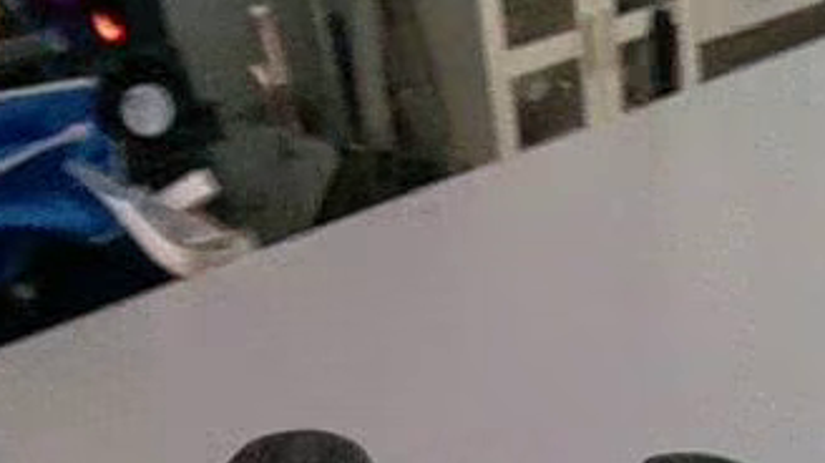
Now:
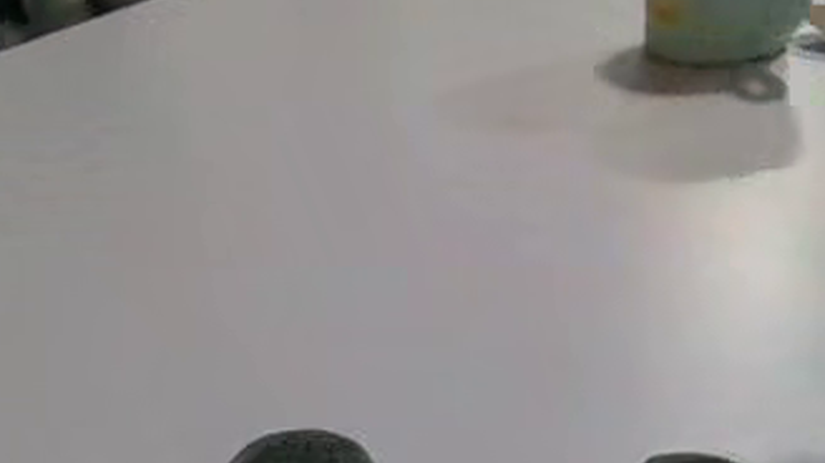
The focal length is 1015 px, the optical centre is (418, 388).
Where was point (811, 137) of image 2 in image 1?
out of view
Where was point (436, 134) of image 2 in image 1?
out of view
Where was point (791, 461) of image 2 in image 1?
out of view
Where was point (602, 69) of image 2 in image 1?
out of view
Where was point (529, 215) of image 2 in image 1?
out of view
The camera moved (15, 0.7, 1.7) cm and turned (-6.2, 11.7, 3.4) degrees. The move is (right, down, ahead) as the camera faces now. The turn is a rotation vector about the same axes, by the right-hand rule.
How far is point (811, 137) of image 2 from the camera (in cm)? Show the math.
Same point in image 1: out of view, so can't triangulate
Estimated depth: about 44.4 cm
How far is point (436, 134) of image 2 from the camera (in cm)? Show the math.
Same point in image 1: out of view, so can't triangulate
Estimated depth: about 49.5 cm
